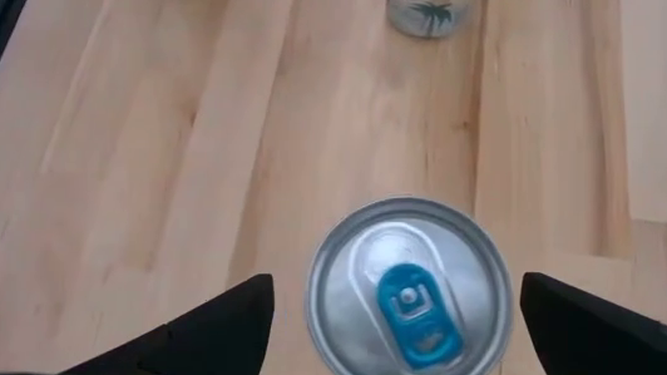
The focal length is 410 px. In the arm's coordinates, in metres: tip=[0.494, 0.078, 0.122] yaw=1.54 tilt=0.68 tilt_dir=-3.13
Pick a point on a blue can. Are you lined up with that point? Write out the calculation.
Blue can: at (408, 301)
Spot straight below the gripper: (404, 287)
Offset right in the picture ≈ 0.000 m
Offset up in the picture ≈ -0.005 m
Picture right, in the arm's axes = (cos(yaw), sin(yaw)) = (cos(1.54), sin(1.54)) = (0.031, 1.000)
Picture up, in the arm's axes = (-sin(yaw), cos(yaw)) = (-1.000, 0.031)
Move = offset right × picture right + offset up × picture up = 0.000 × (0.031, 1.000) + (-0.005) × (-1.000, 0.031) = (0.005, 0.000) m
Target = tip + move = (0.494, 0.078) + (0.005, 0.000) = (0.499, 0.078) m
Length of the move = √(0.005² + 0.000²) = 0.005 m
Lined up (within 0.02 m)? 0.005 < 0.02, so yes
